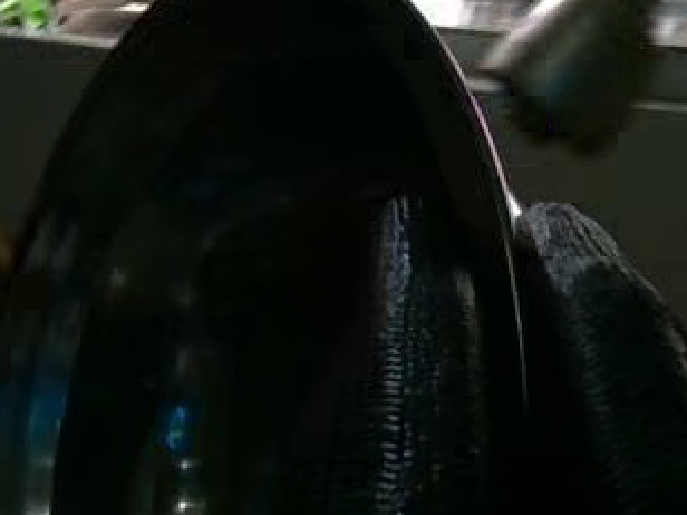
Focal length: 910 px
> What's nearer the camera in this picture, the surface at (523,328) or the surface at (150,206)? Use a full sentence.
Between the surface at (150,206) and the surface at (523,328), the nearer to the camera turns out to be the surface at (523,328).
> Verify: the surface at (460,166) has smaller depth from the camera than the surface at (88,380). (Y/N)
Y.
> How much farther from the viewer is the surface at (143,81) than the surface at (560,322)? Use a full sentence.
Depth-wise, the surface at (143,81) exceeds the surface at (560,322) by 10.4cm.
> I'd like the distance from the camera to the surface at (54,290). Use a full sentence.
The surface at (54,290) has a depth from the camera of 20.1cm.
